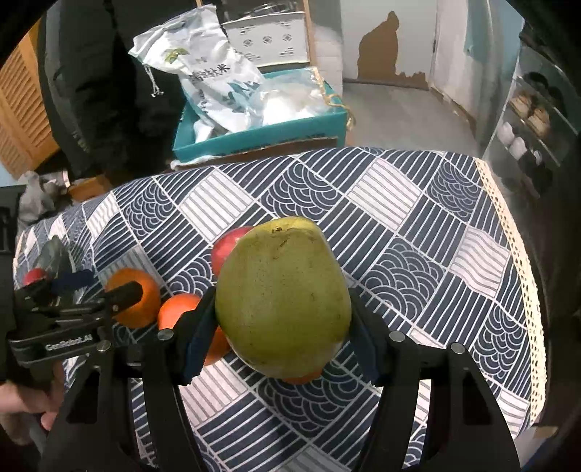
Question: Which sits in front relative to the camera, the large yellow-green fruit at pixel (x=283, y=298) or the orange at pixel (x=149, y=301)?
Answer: the large yellow-green fruit

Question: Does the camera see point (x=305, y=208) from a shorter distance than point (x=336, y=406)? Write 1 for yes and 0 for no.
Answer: 0

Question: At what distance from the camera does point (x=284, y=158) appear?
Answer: 267 millimeters

